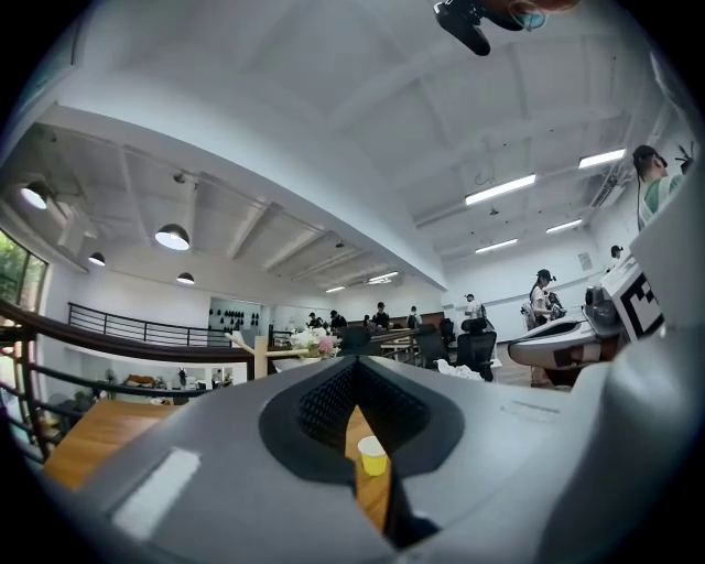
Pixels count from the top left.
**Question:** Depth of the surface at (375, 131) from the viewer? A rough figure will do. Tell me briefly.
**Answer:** From the viewpoint of this photo, the surface at (375, 131) is 2.0 m away.

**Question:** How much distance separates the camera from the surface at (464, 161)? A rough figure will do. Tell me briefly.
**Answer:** The surface at (464, 161) has a depth from the camera of 2.2 m.

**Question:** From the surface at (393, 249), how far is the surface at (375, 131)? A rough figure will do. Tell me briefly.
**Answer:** The real-world distance between the surface at (393, 249) and the surface at (375, 131) is approximately 1.8 m.

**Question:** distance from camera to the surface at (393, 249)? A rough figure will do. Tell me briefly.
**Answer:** In this image, the depth of the surface at (393, 249) is roughly 2.4 m.

